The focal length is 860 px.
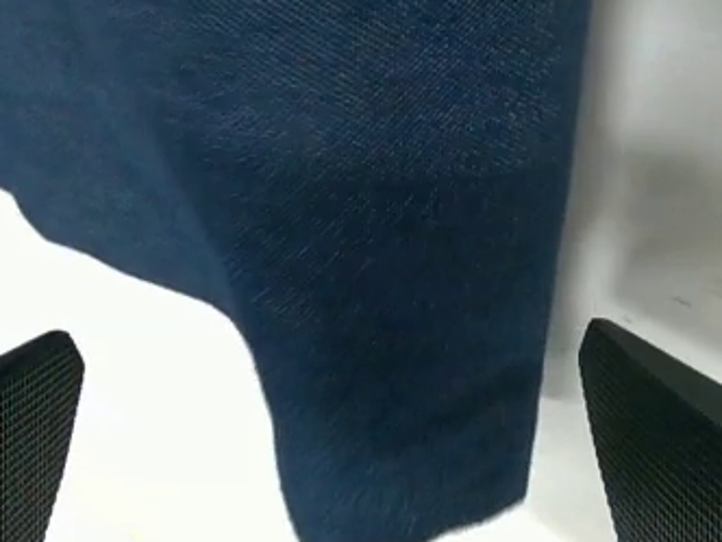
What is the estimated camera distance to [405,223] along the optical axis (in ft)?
0.47

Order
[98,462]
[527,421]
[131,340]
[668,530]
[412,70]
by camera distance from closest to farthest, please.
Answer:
1. [668,530]
2. [412,70]
3. [527,421]
4. [131,340]
5. [98,462]

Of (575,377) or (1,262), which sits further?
(1,262)

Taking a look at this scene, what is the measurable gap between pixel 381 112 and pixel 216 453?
0.18 meters

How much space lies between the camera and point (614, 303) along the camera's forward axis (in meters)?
0.16

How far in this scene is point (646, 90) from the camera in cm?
13.8

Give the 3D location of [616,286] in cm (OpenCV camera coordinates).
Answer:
(4.7, 0.3, 15.8)

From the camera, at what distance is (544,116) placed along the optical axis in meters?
0.14

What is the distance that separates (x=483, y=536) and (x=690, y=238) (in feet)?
0.34

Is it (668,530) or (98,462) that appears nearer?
(668,530)

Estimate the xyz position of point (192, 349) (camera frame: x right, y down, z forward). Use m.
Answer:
(-0.053, 0.024, 0.269)

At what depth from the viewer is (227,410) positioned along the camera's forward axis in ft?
0.89

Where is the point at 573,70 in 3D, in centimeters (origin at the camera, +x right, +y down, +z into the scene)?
(3.3, -3.1, 13.2)

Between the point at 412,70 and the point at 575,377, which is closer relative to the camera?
the point at 412,70

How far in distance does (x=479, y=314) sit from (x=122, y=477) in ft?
0.81

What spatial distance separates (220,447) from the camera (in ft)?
0.94

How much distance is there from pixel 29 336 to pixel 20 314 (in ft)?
0.03

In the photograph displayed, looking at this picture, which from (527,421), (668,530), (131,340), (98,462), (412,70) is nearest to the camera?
(668,530)

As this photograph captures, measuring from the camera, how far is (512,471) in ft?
0.55

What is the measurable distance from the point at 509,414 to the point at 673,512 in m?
0.06

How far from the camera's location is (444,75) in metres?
0.13

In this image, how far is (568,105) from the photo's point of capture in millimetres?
136

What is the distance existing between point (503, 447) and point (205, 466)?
16.0 centimetres
